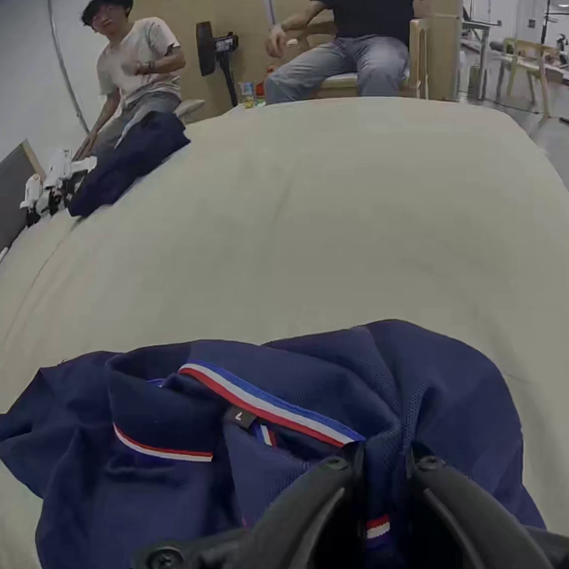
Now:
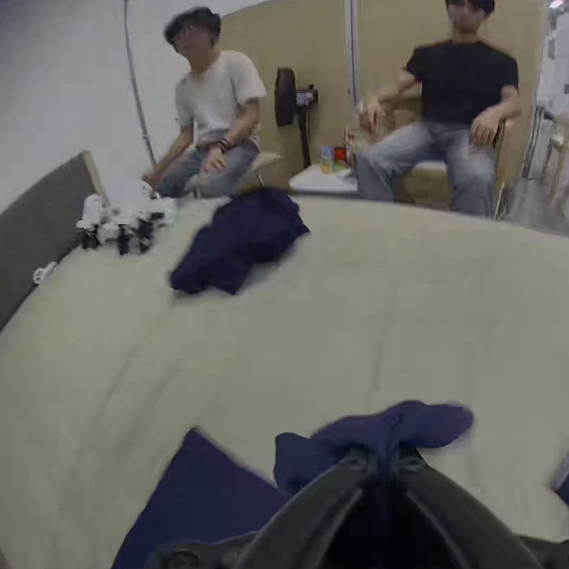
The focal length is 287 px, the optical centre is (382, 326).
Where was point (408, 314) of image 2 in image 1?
[239, 169]
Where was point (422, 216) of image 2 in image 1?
[299, 105]
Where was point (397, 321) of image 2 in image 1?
[225, 177]
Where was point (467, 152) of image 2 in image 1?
[373, 55]
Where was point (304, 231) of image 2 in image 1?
[187, 141]
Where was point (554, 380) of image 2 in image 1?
[389, 193]
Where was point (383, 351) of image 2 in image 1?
[201, 201]
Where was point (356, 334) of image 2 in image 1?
[185, 196]
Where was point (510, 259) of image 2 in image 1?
[380, 116]
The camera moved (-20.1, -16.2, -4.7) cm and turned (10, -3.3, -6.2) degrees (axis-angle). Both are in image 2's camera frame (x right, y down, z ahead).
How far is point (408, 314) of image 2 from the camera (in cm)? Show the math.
In image 1: (239, 169)
Lens distortion: too large to triangulate
Estimated depth: about 43.0 cm
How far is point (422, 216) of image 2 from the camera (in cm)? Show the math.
In image 1: (299, 105)
Lens distortion: too large to triangulate
Estimated depth: about 65.1 cm
